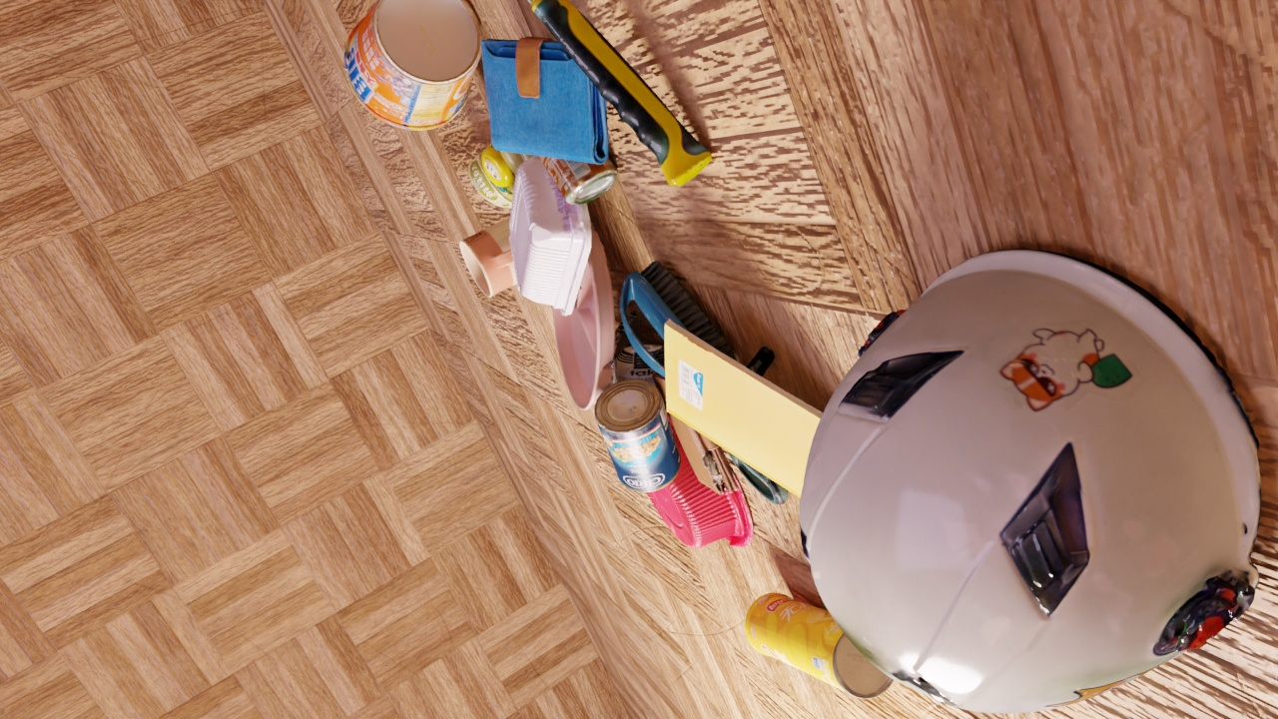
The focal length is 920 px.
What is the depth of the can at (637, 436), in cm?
99.8
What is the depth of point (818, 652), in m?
0.915
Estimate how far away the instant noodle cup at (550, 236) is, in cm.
98.5
